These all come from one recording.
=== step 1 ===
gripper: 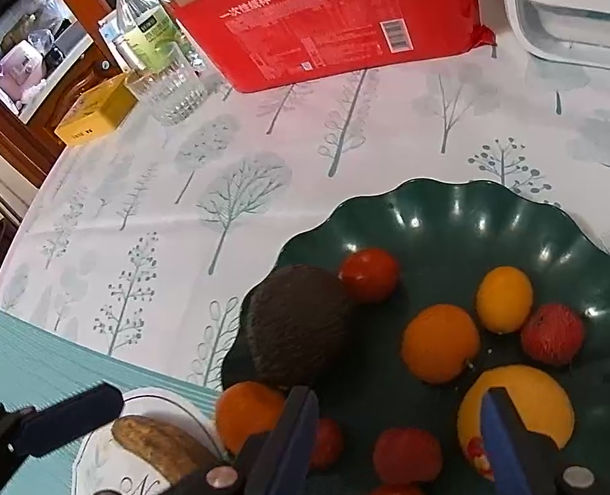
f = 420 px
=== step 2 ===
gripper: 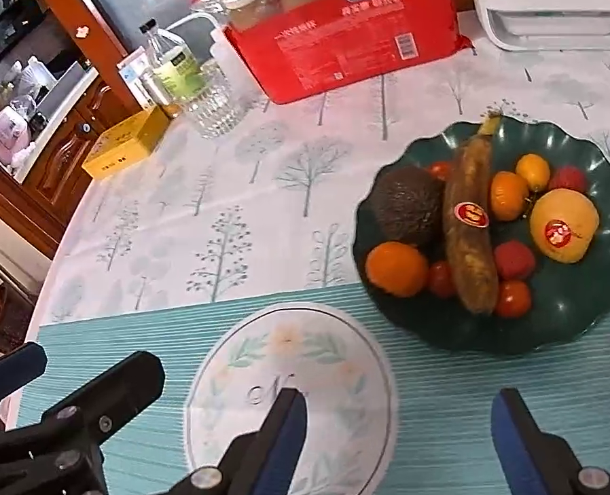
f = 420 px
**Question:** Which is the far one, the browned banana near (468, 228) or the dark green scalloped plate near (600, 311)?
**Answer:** browned banana

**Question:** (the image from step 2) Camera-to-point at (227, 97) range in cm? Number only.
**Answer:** 61.3

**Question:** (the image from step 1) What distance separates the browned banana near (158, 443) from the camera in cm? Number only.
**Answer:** 23.9

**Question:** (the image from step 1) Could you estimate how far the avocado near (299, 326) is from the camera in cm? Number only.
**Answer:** 21.0

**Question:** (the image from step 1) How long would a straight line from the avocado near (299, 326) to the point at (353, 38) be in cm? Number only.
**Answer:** 29.2

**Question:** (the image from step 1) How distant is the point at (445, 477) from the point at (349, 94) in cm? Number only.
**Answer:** 34.2

